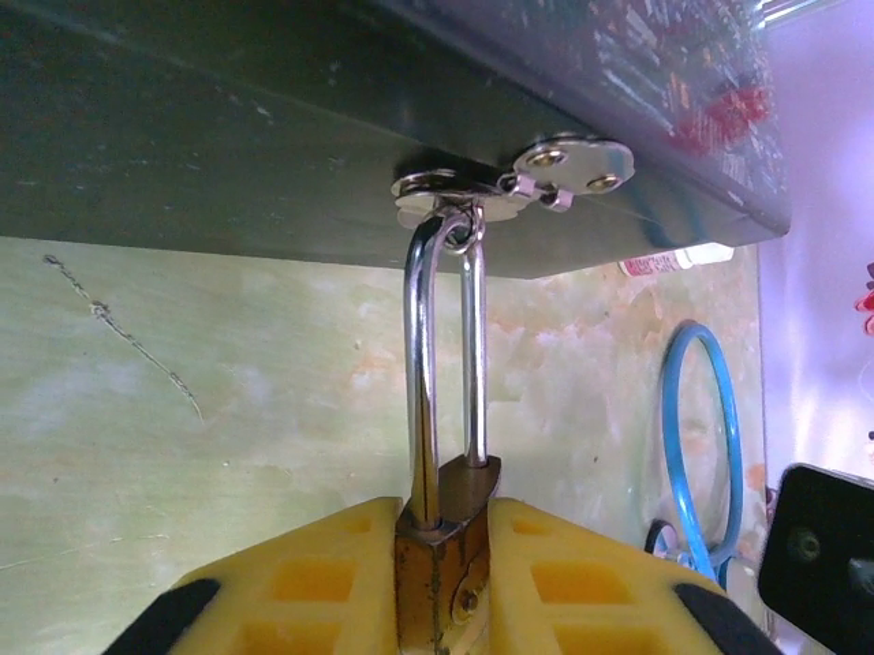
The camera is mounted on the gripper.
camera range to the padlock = 7.8cm.
